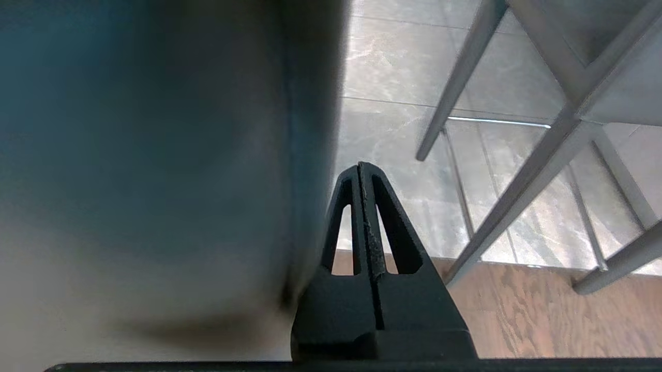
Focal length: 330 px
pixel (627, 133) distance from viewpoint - 1.006 m
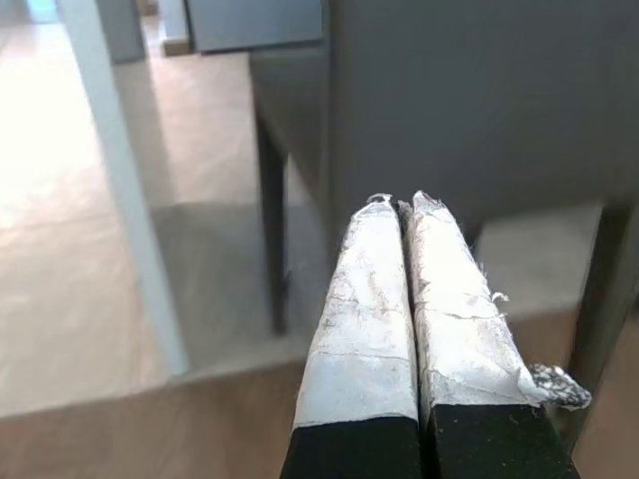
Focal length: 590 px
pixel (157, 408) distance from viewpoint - 1.060 m
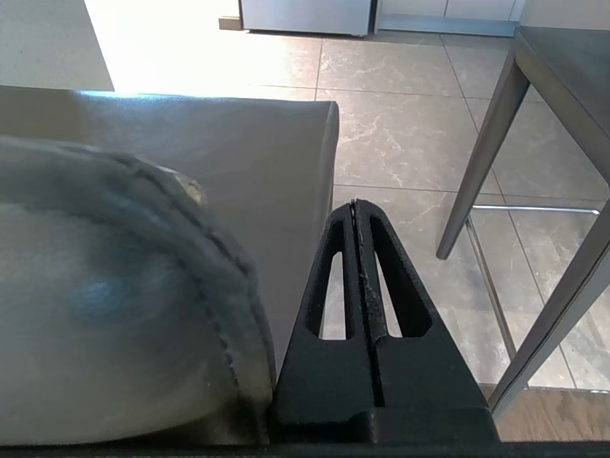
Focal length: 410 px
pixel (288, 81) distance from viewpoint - 1.724 m
